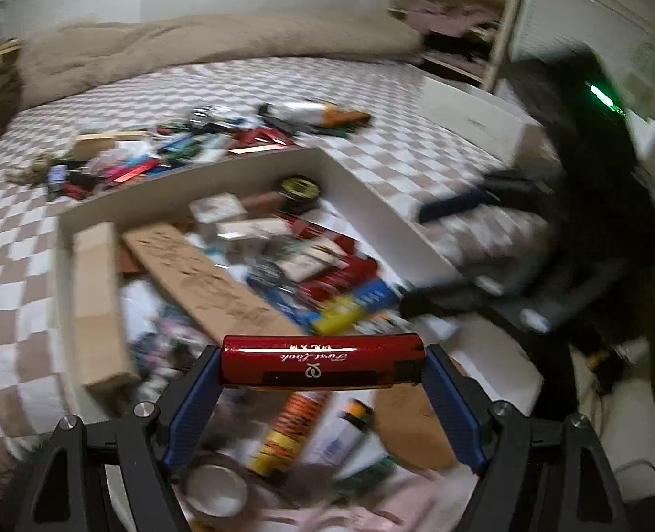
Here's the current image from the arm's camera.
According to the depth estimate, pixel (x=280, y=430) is 0.144 meters from the camera.
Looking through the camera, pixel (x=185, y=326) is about 0.149 meters away.
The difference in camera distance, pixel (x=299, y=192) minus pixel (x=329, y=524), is 0.166 meters.
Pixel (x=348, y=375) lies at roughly 0.099 meters from the camera.
